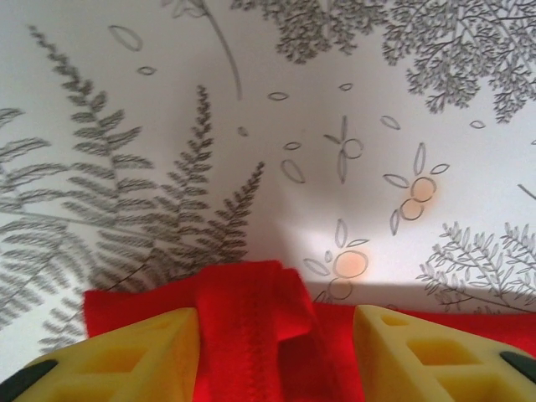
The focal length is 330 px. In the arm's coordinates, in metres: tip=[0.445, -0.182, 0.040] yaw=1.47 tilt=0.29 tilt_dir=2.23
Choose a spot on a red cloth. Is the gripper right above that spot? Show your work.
Red cloth: at (252, 293)
Spot straight below the gripper: (275, 316)
Gap right in the picture ~ -0.006 m
Gap up in the picture ~ 0.007 m
Picture right, in the arm's axes = (cos(yaw), sin(yaw)) = (cos(1.47), sin(1.47)) = (0.101, 0.995)
Picture up, in the arm's axes = (-sin(yaw), cos(yaw)) = (-0.995, 0.101)
Move = gap right * picture right + gap up * picture up = -0.006 * (0.101, 0.995) + 0.007 * (-0.995, 0.101) = (-0.008, -0.005) m
New position = tip + move = (0.445, -0.182) + (-0.008, -0.005) = (0.437, -0.187) m
Length of the move = sqrt((-0.008)**2 + (-0.005)**2) = 0.009 m
Lined up (within 0.02 m)? 0.009 < 0.02, so yes
